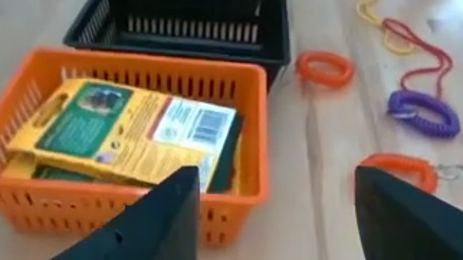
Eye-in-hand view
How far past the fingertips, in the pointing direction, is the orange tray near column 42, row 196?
I'd say 10.0 cm.

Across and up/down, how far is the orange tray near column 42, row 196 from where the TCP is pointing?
10.3 cm left and 6.5 cm down in the end effector's frame.

